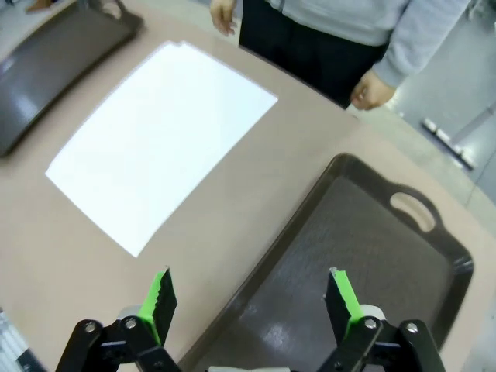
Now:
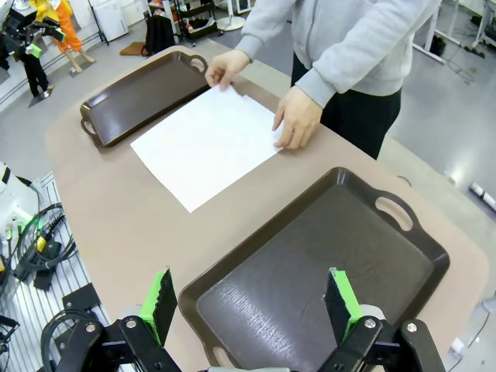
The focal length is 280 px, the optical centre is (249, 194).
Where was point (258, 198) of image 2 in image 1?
[234, 213]
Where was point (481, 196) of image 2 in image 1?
[434, 132]
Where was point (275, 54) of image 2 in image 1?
out of view
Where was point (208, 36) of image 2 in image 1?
out of view
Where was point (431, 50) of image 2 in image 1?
out of view
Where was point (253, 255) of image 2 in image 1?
[246, 305]
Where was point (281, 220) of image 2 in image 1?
[278, 249]
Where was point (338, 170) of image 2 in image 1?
[345, 158]
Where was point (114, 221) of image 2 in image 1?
[36, 276]
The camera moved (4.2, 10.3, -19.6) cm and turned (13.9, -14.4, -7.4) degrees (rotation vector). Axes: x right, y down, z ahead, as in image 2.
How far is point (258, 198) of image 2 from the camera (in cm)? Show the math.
In image 1: (234, 213)
Lens distortion: small
Corrected for the turn = (234, 213) rotated by (-13.9, 14.4, 7.4) degrees = (299, 287)
Parallax in y = 287 - 198 = 89 px
Pixels from centre = 287 - 194 = 93 px
Depth = (focal length * move down - pixels from centre * move ahead) / parallax = (280 * 10.3 - 93 * (-19.6)) / 89 = (2884 - (-1822.8)) / 89 = 4706.8 / 89 = 52.9 cm
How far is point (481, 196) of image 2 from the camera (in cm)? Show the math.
In image 1: (434, 132)
Lens distortion: too large to triangulate
Estimated depth ≈ 140.1 cm
